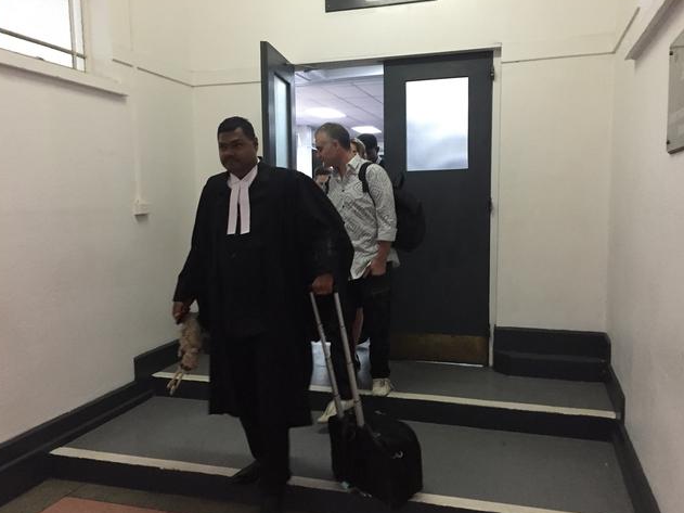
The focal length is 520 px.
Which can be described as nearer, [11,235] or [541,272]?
[11,235]

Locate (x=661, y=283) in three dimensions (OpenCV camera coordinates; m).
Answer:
(1.10, 0.09, 1.79)

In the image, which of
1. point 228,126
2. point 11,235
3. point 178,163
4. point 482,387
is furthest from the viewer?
point 178,163

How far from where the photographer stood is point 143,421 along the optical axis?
9.38 ft

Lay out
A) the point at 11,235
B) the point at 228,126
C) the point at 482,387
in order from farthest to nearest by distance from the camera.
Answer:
the point at 482,387 → the point at 11,235 → the point at 228,126

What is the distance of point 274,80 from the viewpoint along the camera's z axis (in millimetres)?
3138

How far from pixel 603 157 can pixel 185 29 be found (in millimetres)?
2890

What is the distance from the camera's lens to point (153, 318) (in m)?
3.30

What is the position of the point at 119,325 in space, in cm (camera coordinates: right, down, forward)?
(-128, 40, 301)

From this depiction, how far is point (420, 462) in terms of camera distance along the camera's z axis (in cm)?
203

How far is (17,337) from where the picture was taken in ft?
7.77

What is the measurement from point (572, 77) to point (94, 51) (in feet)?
9.03

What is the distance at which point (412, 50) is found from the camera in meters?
3.30

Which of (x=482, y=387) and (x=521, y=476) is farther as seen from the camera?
(x=482, y=387)

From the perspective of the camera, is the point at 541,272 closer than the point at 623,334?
No

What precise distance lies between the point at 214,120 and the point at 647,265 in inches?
114

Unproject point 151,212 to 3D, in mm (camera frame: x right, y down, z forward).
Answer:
(-1204, -281, 3282)

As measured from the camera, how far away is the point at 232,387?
6.80ft

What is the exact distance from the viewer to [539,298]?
3196mm

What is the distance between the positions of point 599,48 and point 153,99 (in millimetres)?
2698

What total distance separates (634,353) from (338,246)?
1.35m

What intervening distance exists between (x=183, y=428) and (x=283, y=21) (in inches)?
105

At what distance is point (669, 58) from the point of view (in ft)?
5.73
